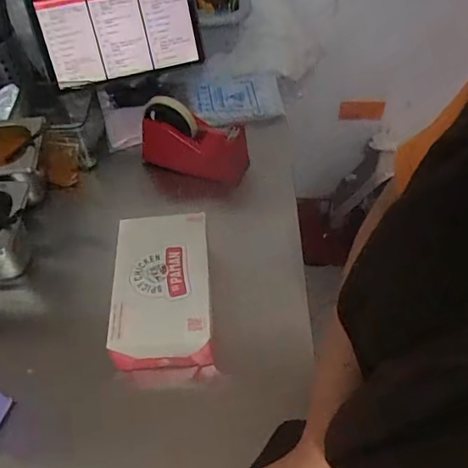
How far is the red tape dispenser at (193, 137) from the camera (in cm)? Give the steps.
Edges: (142, 125), (249, 156)
Physical span ~ 16.4 cm
Apparent span = sqrt((249 - 142)**2 + (156 - 125)**2) = 111 px
Focal length ~ 500 px
Depth = focal length * physical span / apparent span = 500 * 16.4 / 111 = 73.9 cm
